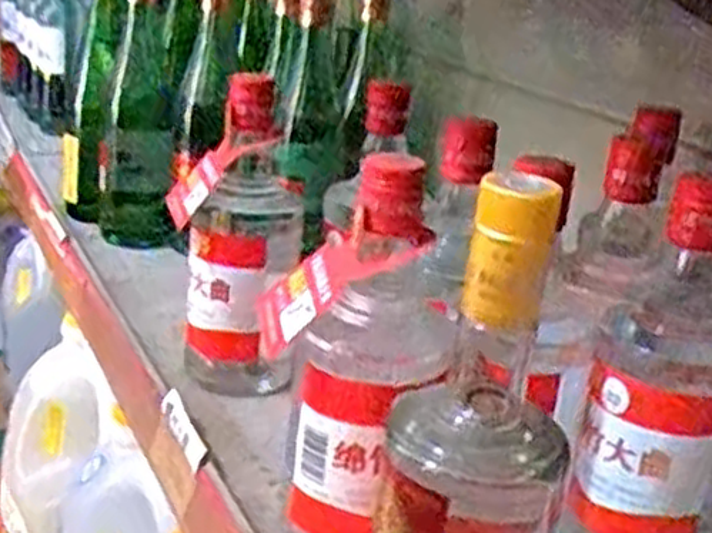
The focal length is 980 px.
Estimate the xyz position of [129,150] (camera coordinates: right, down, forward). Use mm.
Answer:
(-220, -113, 940)

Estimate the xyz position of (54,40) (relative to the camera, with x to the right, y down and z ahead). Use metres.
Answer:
(-0.405, -0.305, 1.302)

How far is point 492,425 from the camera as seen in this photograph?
417 mm

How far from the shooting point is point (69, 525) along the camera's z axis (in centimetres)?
83.2

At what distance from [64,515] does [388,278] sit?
50.7 centimetres

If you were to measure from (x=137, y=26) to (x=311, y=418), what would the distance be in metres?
0.53

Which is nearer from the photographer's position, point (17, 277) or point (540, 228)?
point (540, 228)

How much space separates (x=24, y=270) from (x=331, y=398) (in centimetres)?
96.8

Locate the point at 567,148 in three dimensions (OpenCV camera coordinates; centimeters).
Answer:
(12.5, -7.0, 58.4)

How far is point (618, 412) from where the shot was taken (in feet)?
1.63

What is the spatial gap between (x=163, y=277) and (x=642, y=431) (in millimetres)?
498

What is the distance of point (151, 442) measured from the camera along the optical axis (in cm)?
63.2

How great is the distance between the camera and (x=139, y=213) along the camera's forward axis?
0.96 metres

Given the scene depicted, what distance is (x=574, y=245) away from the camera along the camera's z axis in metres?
0.58

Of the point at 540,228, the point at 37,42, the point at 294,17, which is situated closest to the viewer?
the point at 540,228

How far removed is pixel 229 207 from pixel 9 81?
3.056 ft

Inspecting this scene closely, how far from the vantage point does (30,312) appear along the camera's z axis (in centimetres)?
134.8

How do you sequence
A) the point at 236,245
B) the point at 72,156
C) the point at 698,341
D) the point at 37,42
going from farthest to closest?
the point at 37,42 > the point at 72,156 > the point at 236,245 > the point at 698,341

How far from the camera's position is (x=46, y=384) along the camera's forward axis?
0.96 meters

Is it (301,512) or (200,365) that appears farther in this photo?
(200,365)

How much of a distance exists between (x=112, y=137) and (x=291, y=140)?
7.59 inches

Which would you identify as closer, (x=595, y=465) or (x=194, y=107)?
(x=595, y=465)

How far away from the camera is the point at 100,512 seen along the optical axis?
796 millimetres
